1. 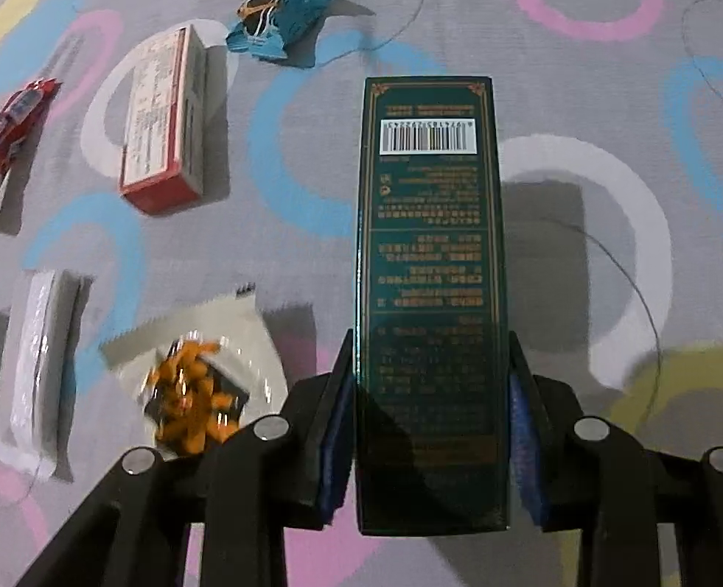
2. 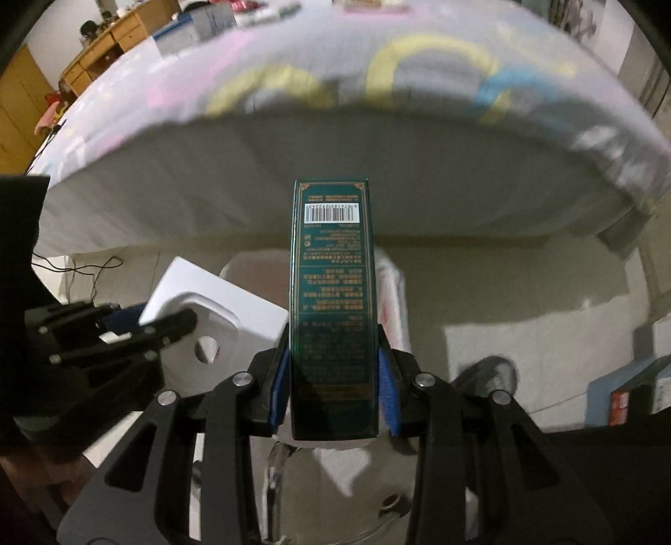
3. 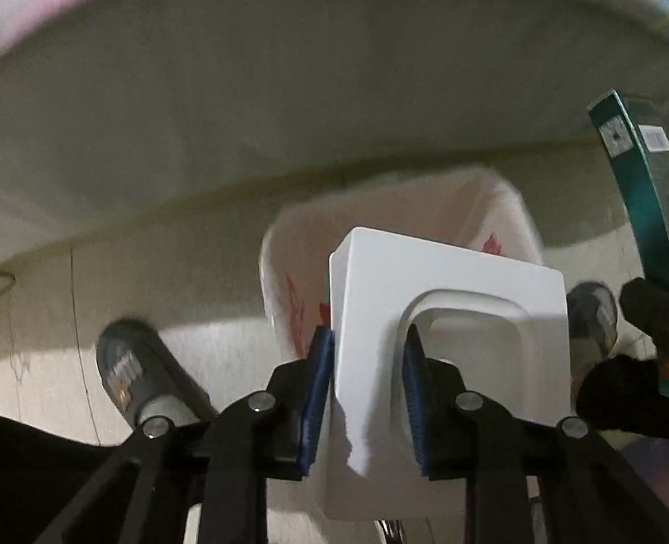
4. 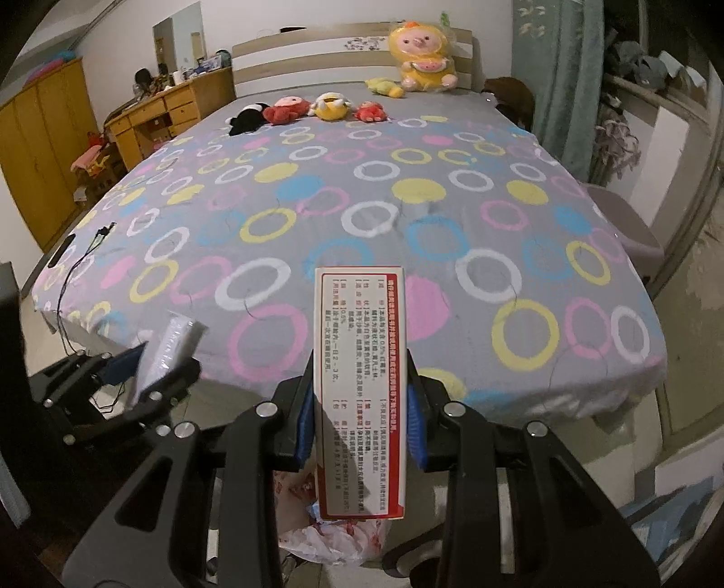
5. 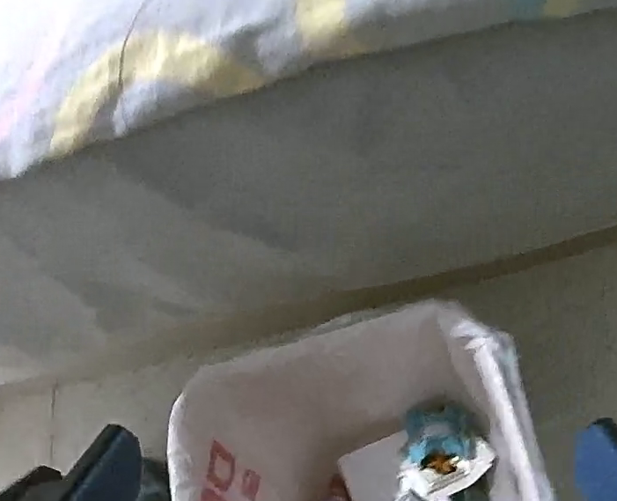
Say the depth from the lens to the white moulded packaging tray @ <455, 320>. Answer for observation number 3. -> 0.137 metres
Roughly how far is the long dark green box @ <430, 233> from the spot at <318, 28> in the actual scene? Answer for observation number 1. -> 0.167 metres
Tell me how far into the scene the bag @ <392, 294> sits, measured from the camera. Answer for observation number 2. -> 0.296 metres
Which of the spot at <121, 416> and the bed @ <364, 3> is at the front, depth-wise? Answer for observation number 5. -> the bed @ <364, 3>
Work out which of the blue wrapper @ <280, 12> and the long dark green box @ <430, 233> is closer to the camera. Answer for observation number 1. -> the long dark green box
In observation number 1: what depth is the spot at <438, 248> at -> 0.111 metres
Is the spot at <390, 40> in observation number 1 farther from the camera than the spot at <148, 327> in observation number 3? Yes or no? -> no
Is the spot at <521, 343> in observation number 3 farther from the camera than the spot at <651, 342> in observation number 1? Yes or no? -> no
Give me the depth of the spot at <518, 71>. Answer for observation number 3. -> 0.194 metres
